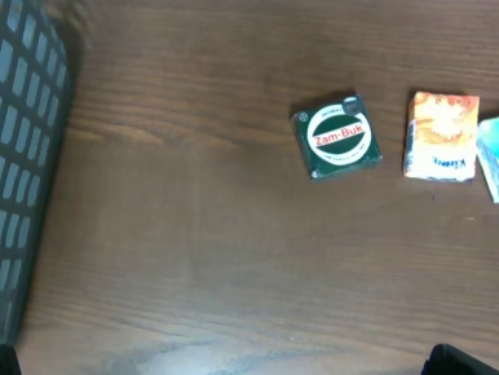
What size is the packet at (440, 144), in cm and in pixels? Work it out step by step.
Real span ≈ 7.8 cm
Edges: (438, 180), (445, 94)
Span in the image = sqrt((445 - 438)^2 + (180 - 94)^2) = 86 px
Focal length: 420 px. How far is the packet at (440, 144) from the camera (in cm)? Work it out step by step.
Distance = focal length * real span / span in the image = 420 * 7.8 / 86 = 38.1 cm
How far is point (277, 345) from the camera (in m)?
0.378
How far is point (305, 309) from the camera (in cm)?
38.0
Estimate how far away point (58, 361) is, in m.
0.388
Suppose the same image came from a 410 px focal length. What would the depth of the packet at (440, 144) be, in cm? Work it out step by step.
Distance = focal length * real span / span in the image = 410 * 7.8 / 86 = 37.2 cm
